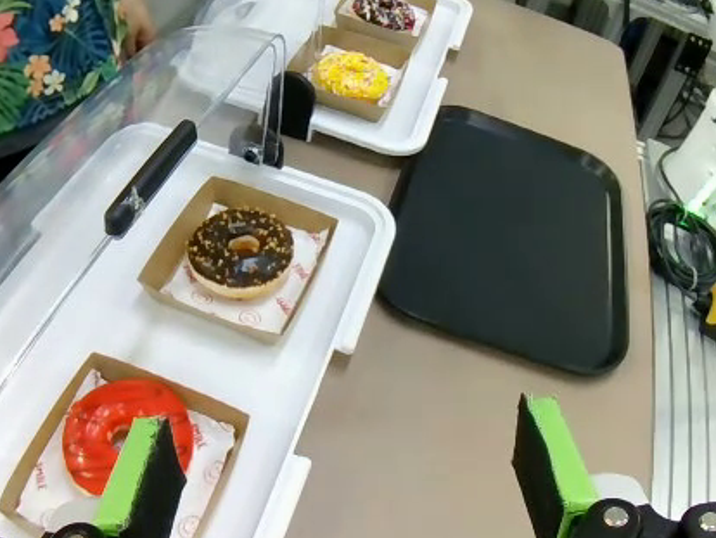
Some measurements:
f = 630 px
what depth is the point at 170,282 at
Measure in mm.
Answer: 521 mm
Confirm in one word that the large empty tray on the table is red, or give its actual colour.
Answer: Black
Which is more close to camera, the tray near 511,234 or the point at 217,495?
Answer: the point at 217,495
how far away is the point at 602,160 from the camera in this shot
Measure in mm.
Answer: 783 mm
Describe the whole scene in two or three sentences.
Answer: Donuts with red, chocolate, yellow and sprinkled toppings sit in open cardboard boxes on white trays along the left side of a brownish table. An empty black tray lies to their right, and a clear cover is raised over the nearer white tray. Two green-padded gripper fingers show at the bottom, and part of a person in a floral shirt is visible at the upper left.
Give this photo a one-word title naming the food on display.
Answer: Donuts
